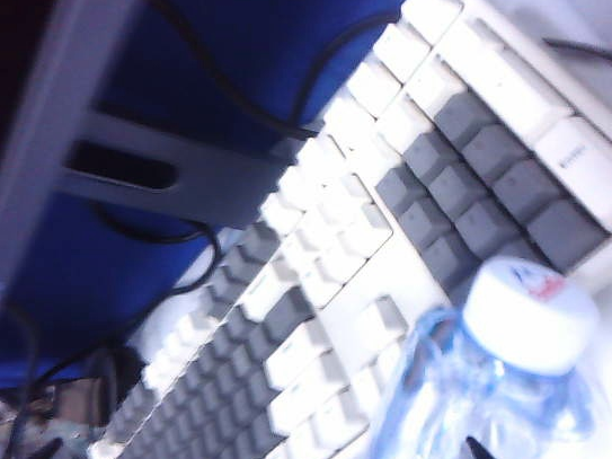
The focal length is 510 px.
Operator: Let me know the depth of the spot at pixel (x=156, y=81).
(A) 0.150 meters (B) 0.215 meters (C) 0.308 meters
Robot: C
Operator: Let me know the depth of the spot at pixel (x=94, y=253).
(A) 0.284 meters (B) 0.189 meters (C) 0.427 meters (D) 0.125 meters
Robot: C
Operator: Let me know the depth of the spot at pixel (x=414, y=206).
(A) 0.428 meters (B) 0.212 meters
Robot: B
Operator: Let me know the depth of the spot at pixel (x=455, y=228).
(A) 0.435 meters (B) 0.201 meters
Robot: B
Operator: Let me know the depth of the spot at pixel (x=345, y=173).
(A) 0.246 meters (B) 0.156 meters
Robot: A
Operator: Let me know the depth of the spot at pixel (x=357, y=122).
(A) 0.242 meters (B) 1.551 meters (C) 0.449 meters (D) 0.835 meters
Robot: A
